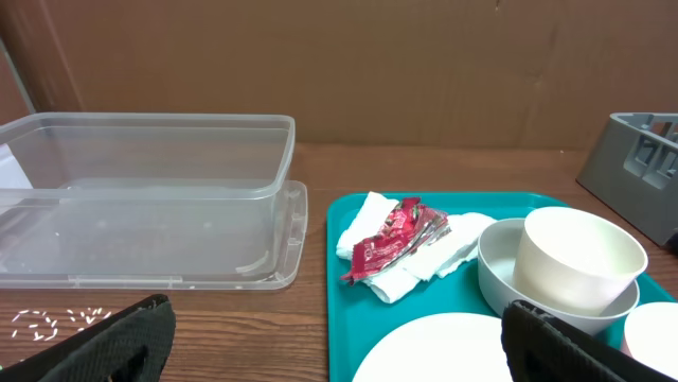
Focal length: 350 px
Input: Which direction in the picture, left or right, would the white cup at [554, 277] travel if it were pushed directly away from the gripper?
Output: right
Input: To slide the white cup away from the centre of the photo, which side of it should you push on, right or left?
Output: left
